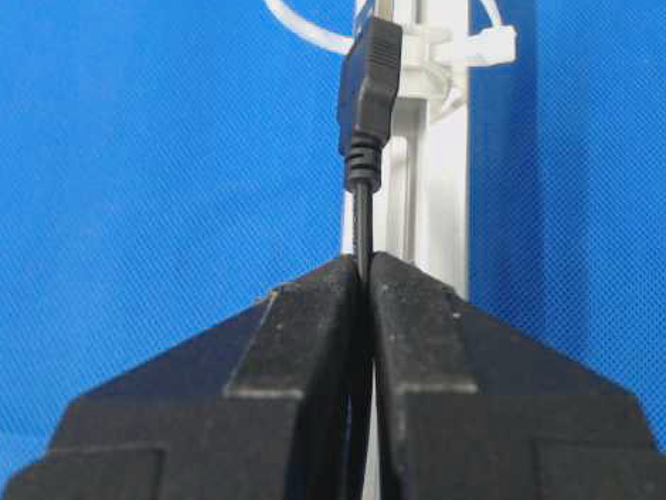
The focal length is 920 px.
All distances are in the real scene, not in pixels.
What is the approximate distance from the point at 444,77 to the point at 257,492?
15.9 cm

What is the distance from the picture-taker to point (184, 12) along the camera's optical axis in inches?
10.39

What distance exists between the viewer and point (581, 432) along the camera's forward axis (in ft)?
0.253

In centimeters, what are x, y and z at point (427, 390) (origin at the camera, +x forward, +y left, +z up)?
(8.5, -0.9, -1.3)

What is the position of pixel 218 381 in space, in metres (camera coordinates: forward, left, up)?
(0.088, 0.011, -0.012)

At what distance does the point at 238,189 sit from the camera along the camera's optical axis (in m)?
0.242

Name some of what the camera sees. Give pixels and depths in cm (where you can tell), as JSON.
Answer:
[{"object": "silver frame bar", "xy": [438, 180], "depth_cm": 21.5}, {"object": "thin black wire", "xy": [363, 216]}]

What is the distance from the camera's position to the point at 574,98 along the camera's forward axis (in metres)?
0.246

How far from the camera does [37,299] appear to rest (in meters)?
0.234

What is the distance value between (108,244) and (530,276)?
10.8cm

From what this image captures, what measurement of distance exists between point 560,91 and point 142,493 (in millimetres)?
203

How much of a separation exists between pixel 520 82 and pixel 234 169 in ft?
0.265

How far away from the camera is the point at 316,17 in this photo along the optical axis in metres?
0.261

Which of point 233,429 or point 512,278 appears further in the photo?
point 512,278

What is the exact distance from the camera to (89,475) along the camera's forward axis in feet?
0.231

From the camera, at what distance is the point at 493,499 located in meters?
0.071

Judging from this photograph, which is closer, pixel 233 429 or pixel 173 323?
pixel 233 429
